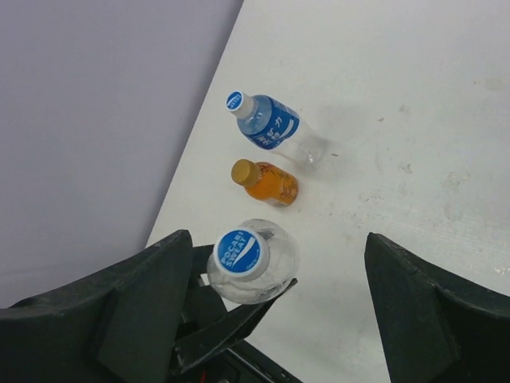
Operator: If the camera fired its flash, would the blue-and-white bottle cap near (x=240, y=249) catch less of that light than the gold cap near (x=245, y=168)?
Robot: no
Operator: If fog creeps into the image from the top edge, which of the small orange bottle near (x=271, y=185) or the blue-labelled bottle near (x=273, y=126) is swallowed first?
Robot: the blue-labelled bottle
Operator: Does the gold cap near (x=245, y=168) fail to be nearer the camera than the blue-and-white bottle cap near (x=240, y=249)?
Robot: yes
